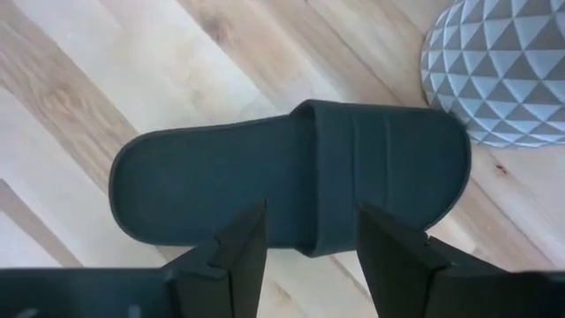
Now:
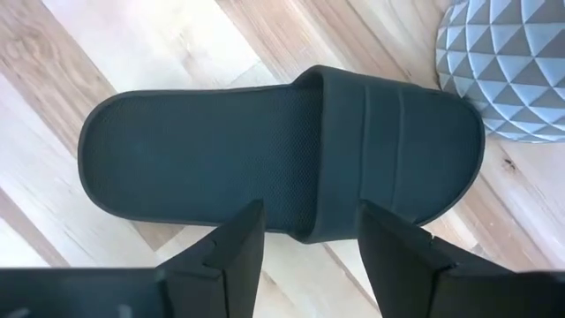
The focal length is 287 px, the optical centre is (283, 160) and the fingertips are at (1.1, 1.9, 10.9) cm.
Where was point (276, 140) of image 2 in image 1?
[279, 166]
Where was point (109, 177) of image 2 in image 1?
[136, 209]
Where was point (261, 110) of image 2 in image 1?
[264, 141]
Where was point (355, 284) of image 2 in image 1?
[362, 293]
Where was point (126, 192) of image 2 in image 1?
[152, 221]
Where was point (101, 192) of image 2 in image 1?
[130, 222]
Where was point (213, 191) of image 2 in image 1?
[226, 215]
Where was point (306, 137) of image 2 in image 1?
[305, 161]
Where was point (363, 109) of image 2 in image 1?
[351, 135]
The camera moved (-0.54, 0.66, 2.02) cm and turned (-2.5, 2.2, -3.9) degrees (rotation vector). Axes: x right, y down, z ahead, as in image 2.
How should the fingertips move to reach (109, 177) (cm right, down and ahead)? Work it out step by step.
Same point in image 1: (136, 209)
Lens distortion: small, but the parallax is too slight for a reliable depth
Depth by eye ≈ 15.4 cm
Right of the camera = (x - centre x) * depth / focal length = (109 - 283) * 15.4 / 287 = -9.3 cm
Down from the camera = (y - centre y) * depth / focal length = (177 - 160) * 15.4 / 287 = 0.9 cm
From the fingertips = (right, down, depth) - fingertips = (-9.3, 0.9, 15.4) - (1.1, 1.9, 10.9) = (-10.4, -1.0, 4.5) cm
Between the fingers? no
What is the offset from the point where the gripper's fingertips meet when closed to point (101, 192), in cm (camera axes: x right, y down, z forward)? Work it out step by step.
Same point in image 1: (130, 222)
Lens distortion: small, but the parallax is too slight for a reliable depth
Depth by eye ≈ 15.4 cm
Right of the camera = (x - centre x) * depth / focal length = (101 - 283) * 15.4 / 287 = -9.8 cm
Down from the camera = (y - centre y) * depth / focal length = (192 - 160) * 15.4 / 287 = 1.7 cm
From the fingertips = (right, down, depth) - fingertips = (-9.8, 1.7, 15.4) - (1.1, 1.9, 10.9) = (-10.9, -0.2, 4.5) cm
Between the fingers? no
